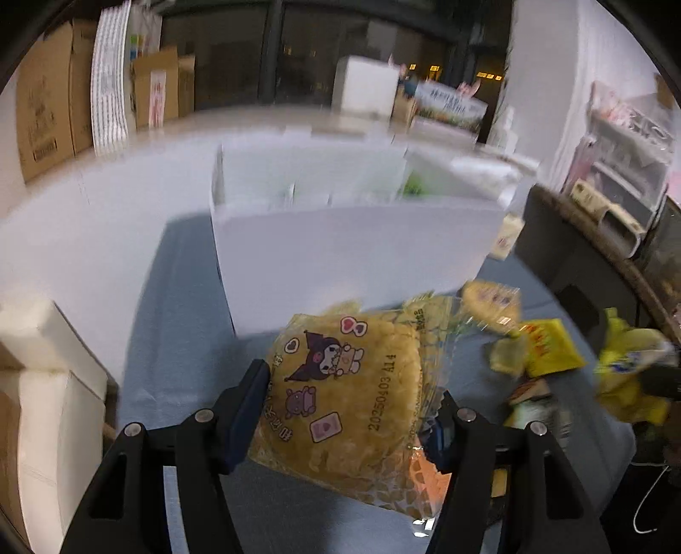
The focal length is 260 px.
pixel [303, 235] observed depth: 16.8 cm
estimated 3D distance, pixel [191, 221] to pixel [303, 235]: 28.1 cm
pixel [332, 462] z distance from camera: 8.4 cm
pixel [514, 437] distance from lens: 6.2 cm
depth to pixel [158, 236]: 36.6 cm
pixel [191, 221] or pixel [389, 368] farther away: pixel [191, 221]
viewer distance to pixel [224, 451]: 6.3 cm
